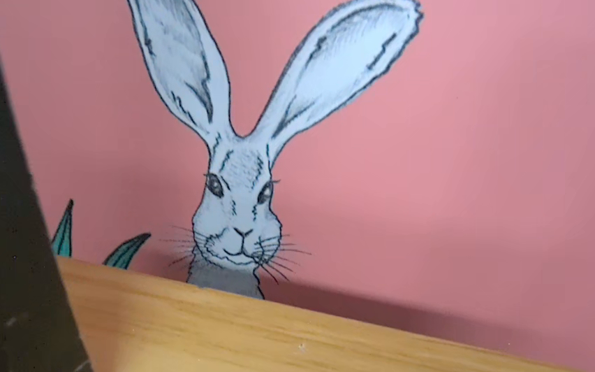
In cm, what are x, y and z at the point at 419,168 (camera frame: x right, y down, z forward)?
(7.1, -0.7, 30.8)

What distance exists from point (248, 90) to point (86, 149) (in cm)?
12.1

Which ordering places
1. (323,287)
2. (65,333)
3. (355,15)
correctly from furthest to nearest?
1. (323,287)
2. (355,15)
3. (65,333)

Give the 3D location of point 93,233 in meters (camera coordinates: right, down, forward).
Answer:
(-0.159, 0.034, 0.348)

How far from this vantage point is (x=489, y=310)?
348 mm

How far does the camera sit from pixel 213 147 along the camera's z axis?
12.28 inches

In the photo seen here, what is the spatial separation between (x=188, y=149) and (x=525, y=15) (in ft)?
0.632

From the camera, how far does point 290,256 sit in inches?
13.47

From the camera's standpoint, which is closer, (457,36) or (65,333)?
(65,333)

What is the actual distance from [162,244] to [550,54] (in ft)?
0.842

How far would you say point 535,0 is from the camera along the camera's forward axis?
0.268 meters

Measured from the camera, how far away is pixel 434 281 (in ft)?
1.121

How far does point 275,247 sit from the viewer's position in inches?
13.37

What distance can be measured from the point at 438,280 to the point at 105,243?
24.8 cm

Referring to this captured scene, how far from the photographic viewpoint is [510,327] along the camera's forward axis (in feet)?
1.157

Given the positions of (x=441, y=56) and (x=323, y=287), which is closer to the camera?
(x=441, y=56)

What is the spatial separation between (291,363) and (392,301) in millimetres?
216

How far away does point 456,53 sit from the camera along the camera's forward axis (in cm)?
28.0

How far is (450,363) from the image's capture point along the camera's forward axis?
16.2cm

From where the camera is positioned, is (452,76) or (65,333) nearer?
(65,333)

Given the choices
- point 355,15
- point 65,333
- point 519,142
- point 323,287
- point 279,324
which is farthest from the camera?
point 323,287

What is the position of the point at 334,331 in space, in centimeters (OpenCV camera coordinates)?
(1.3, 4.9, 16.5)

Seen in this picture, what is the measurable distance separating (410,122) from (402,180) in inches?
1.35
